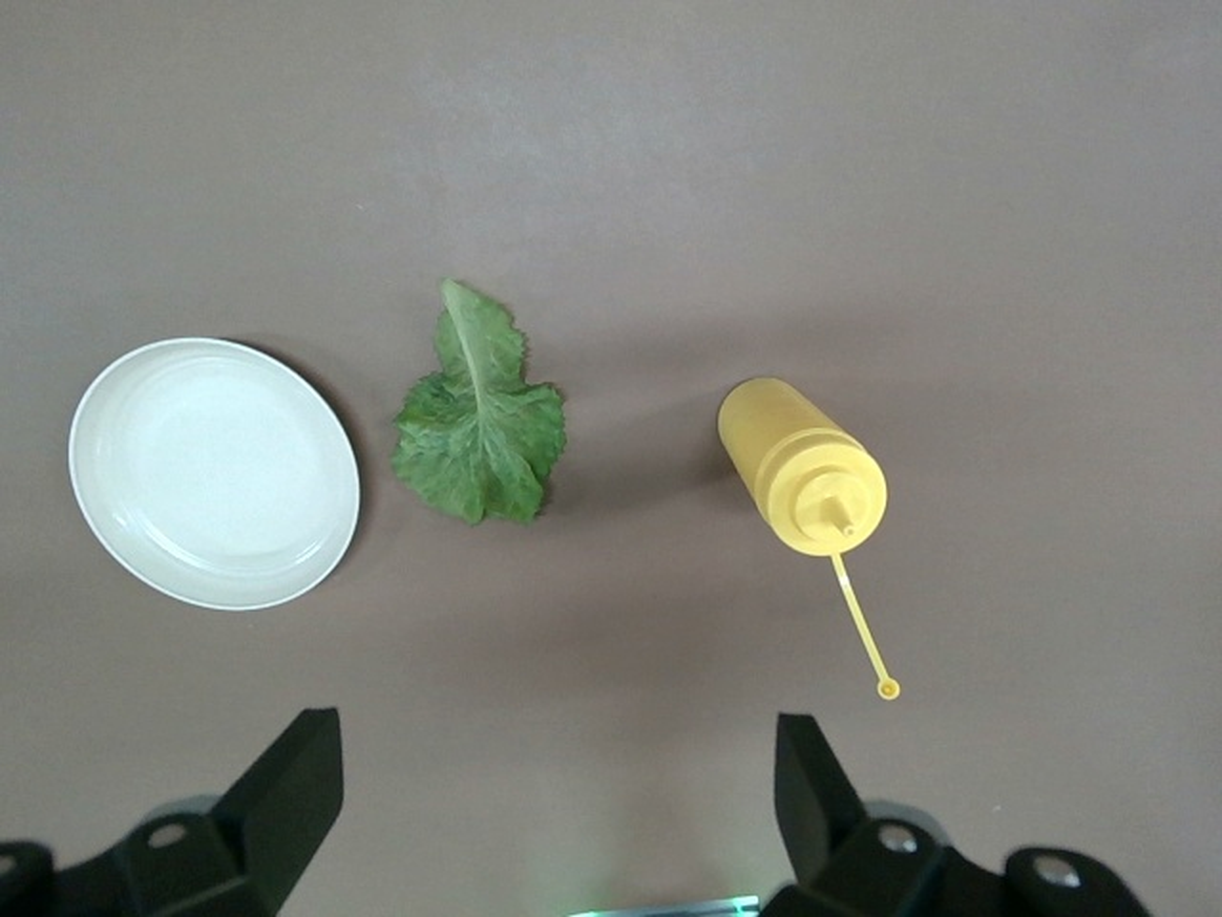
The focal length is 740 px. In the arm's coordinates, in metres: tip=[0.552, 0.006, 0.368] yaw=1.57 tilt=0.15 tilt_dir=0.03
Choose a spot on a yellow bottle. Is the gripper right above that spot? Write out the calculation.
Yellow bottle: pixel (816, 486)
Where the gripper would land: (591, 407)
Gap right in the picture ≈ 0.112 m
Gap up in the picture ≈ -0.008 m
Picture right, in the arm's axes = (cos(yaw), sin(yaw)) = (cos(1.57), sin(1.57)) = (0.001, 1.000)
Picture up, in the arm's axes = (-sin(yaw), cos(yaw)) = (-1.000, 0.001)
Move = gap right × picture right + gap up × picture up = 0.112 × (0.001, 1.000) + (-0.008) × (-1.000, 0.001) = (0.008, 0.112) m
New position = tip + move = (0.552, 0.006) + (0.008, 0.112) = (0.560, 0.118) m
Distance to move = √(0.008² + 0.112²) = 0.112 m
Lined up (within 0.02 m)? 0.112 ≥ 0.02, so no
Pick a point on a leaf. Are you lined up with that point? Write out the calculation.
Leaf: pixel (482, 434)
Where the gripper would land: (591, 407)
Gap right in the picture ≈ -0.075 m
Gap up in the picture ≈ -0.015 m
Picture right, in the arm's axes = (cos(yaw), sin(yaw)) = (cos(1.57), sin(1.57)) = (0.001, 1.000)
Picture up, in the arm's axes = (-sin(yaw), cos(yaw)) = (-1.000, 0.001)
Move = gap right × picture right + gap up × picture up = -0.075 × (0.001, 1.000) + (-0.015) × (-1.000, 0.001) = (0.015, -0.075) m
New position = tip + move = (0.552, 0.006) + (0.015, -0.075) = (0.567, -0.069) m
Distance to move = √(0.015² + (-0.075)²) = 0.076 m
Lined up (within 0.02 m)? 0.076 ≥ 0.02, so no
